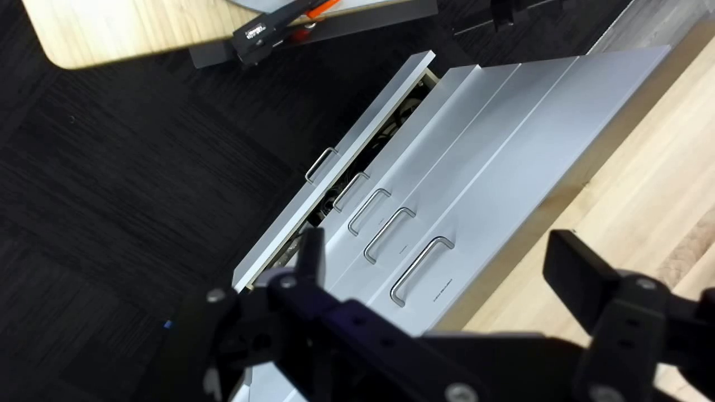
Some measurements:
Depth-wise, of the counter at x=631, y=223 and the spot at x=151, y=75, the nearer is the counter at x=631, y=223.
